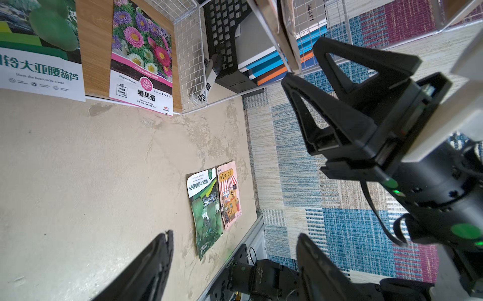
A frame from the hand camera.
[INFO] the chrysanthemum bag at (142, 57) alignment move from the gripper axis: Left by 16.2 cm, up by 8.6 cm
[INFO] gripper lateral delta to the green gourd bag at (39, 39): Left by 21.3 cm
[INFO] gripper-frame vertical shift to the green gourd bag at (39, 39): Up by 10.3 cm
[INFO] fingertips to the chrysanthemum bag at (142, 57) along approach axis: 27.4 cm
